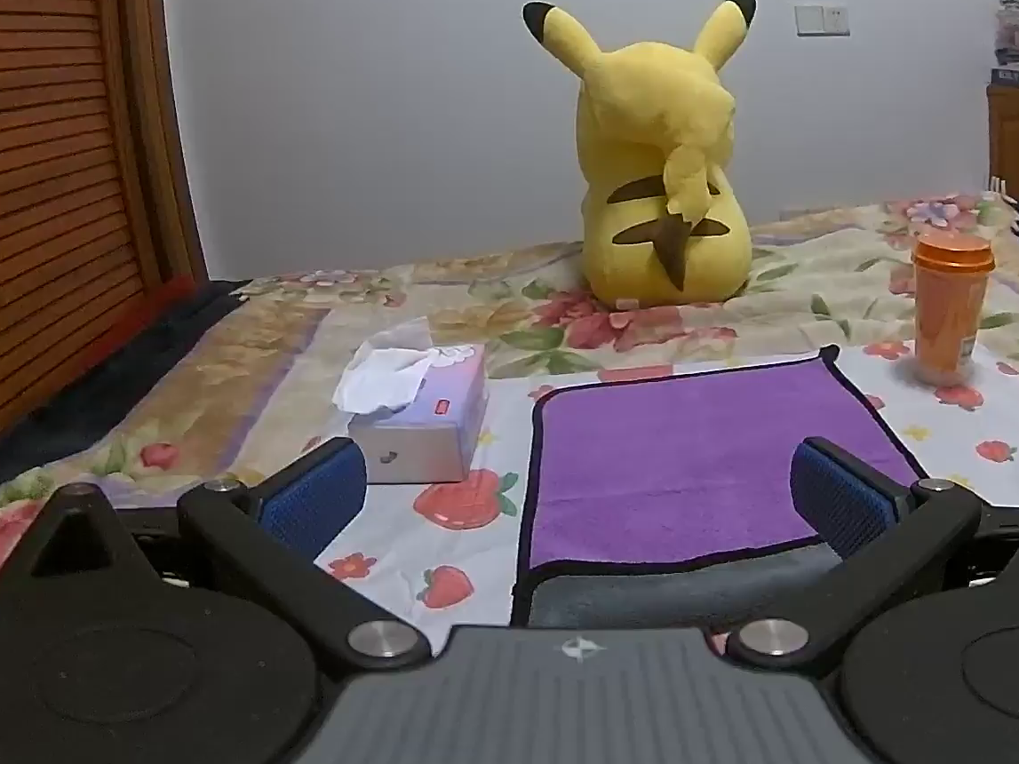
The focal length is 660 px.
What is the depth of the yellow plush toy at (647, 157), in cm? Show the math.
Real size: about 36.0 cm
Opposite edges: (641, 42), (656, 304)
Size in pixels = sqrt((656 - 641)^2 + (304 - 42)^2) = 262 px
Distance = focal length * real size / size in pixels = 660 * 36.0 / 262 = 90.7 cm
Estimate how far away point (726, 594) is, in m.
0.34
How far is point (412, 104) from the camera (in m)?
1.82
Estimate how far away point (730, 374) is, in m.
0.65
